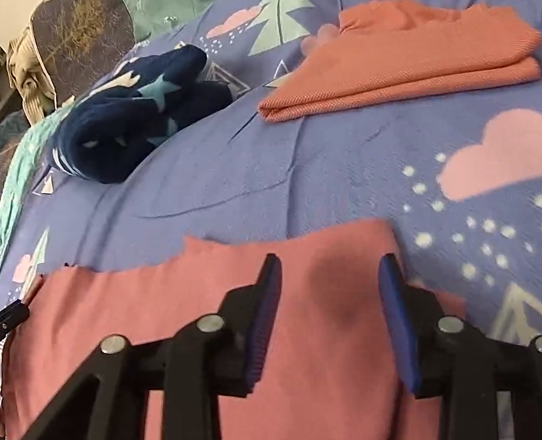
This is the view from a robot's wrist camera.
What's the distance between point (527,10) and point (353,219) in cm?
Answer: 34.7
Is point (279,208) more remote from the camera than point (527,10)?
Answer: No
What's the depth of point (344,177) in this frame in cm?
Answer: 16.8
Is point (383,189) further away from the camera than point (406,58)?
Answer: No
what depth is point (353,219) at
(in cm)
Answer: 15.3
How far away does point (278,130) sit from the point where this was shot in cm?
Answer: 21.9
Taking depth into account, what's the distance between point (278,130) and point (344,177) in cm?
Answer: 7.2
